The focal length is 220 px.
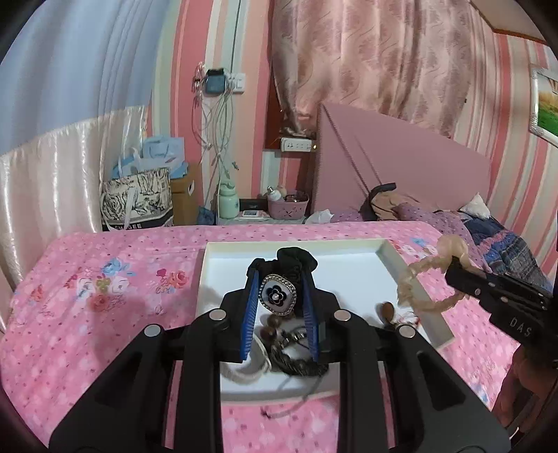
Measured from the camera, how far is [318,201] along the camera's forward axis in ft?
3.298

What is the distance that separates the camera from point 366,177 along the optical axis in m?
1.006

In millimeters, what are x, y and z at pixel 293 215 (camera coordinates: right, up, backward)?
(72, 34, -1052)

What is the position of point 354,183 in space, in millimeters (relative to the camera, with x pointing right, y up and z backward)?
(377, 193, -1004)

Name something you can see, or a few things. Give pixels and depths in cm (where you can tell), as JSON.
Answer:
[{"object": "beaded bracelet", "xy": [274, 322]}, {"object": "black scrunchie", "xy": [296, 259], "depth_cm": 12.4}, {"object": "oval flower charm", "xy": [278, 294], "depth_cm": 11.5}, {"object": "pink floral bedspread", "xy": [104, 278], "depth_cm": 24.2}, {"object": "white tray", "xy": [354, 273], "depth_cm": 34.2}]

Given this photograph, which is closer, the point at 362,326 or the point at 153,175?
the point at 362,326

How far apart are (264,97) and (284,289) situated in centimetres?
94.3

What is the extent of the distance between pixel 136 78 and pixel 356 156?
3.525 ft

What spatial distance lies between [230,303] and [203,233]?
328 millimetres

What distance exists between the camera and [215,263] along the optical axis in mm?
329

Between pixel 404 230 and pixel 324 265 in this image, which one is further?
pixel 404 230

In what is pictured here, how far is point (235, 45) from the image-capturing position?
26.80 inches

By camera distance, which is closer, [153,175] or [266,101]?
[153,175]

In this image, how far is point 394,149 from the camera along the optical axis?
0.997 m

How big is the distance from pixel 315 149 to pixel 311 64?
1.362 ft

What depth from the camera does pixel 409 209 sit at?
34.09 inches

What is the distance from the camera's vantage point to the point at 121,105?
1.821 ft

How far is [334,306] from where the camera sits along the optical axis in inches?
3.26
